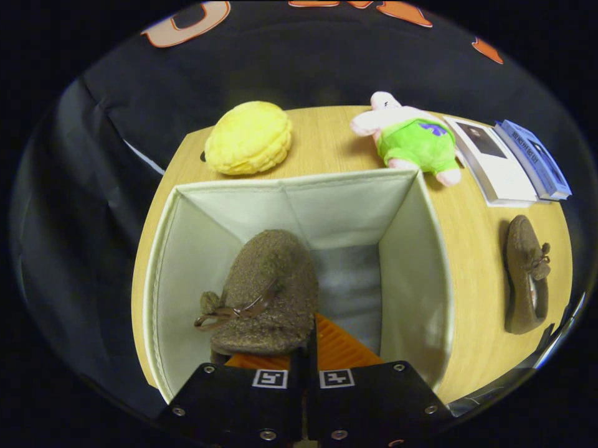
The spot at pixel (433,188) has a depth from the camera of 0.291 m.
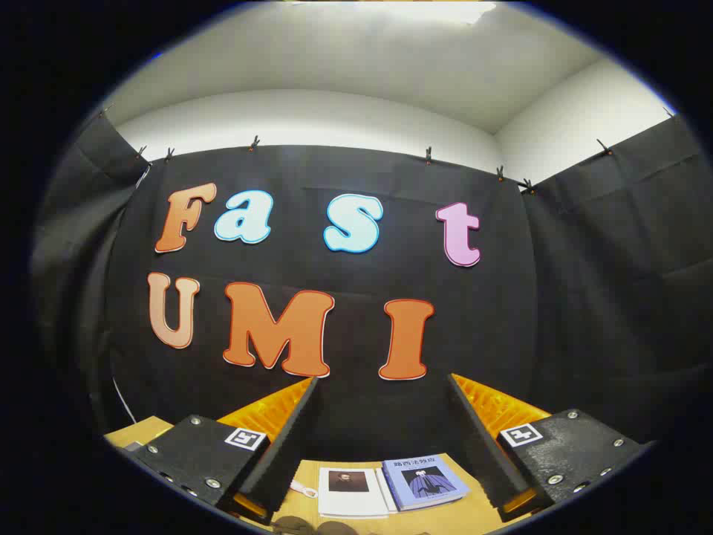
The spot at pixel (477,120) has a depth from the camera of 1.799 m.
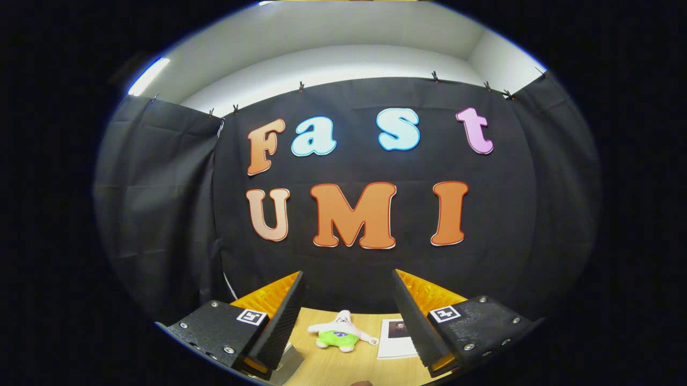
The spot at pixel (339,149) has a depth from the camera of 0.798 m.
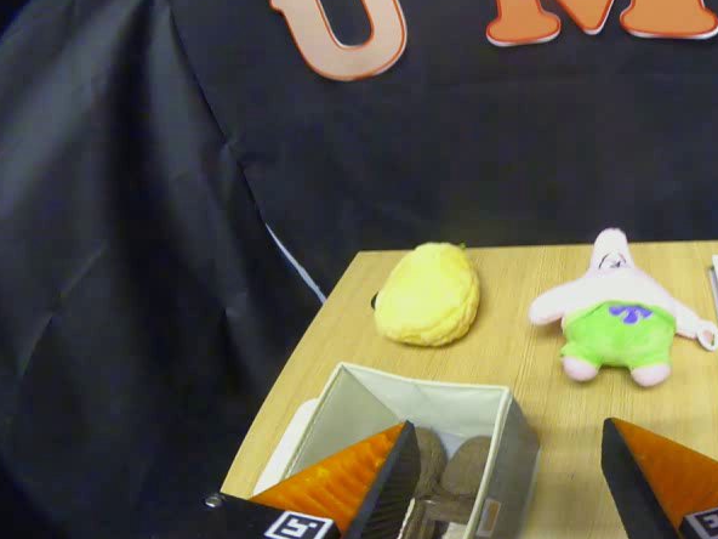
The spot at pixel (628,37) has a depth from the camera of 0.384 m.
